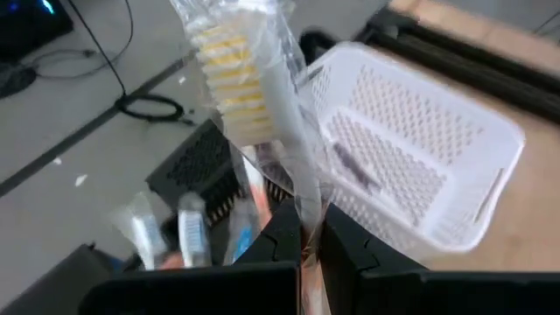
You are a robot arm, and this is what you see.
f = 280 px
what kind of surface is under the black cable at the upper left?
it's lying on a plain grey surface with a dark line running across it.

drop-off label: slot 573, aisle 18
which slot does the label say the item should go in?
slot 573

how far between pixel (69, 214) and the white bin at (420, 157)
Around 135.8 cm.

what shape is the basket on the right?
rectangular with rounded corners

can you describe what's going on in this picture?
a dark gripper is holding up a clear plastic package with what looks like a toothbrush in it, with white and yellow bristles. behind it there's a white perforated basket and a dark container, with some more packaged items nearby. a black cable lies off to the upper left, and the background is blurry.

What's the depth of pixel (395, 67) in this frame?
Around 28.7 cm.

hey which is further back, the white bin at (420, 157) or pixel (75, 146)
Pixel (75, 146).

